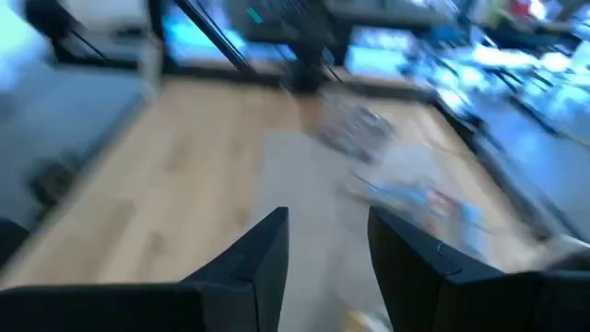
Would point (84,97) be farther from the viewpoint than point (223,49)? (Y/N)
N
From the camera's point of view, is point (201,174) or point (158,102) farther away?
Point (158,102)
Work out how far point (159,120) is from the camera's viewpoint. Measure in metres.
0.602 meters
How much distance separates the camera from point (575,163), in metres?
2.338 meters
